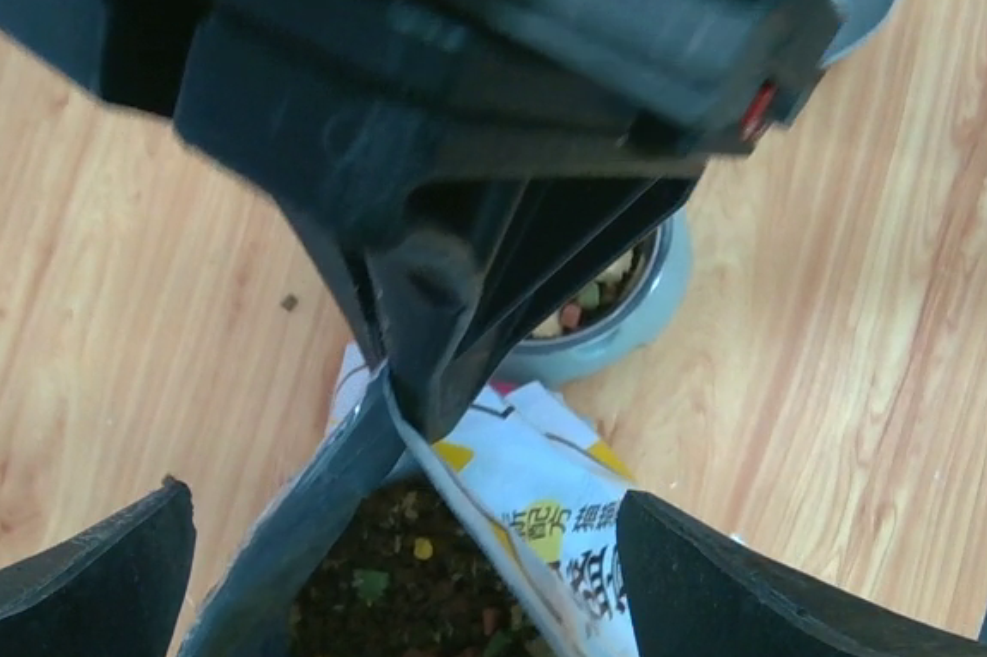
Input: How far forward along the gripper's pointing direction does the bag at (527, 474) sit relative to the gripper's fingertips? [inches]
Output: 1.3 in
Input: Which way is the bag from the fingertips, left or right, and how far? [inches]
Output: right 1.3 in
